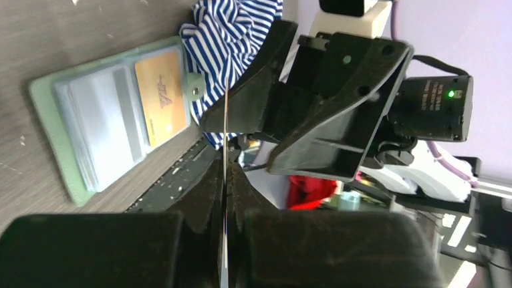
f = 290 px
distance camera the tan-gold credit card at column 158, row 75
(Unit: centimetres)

26.4cm from the camera.

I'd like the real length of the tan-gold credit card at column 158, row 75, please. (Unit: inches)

That's around 3.3in.

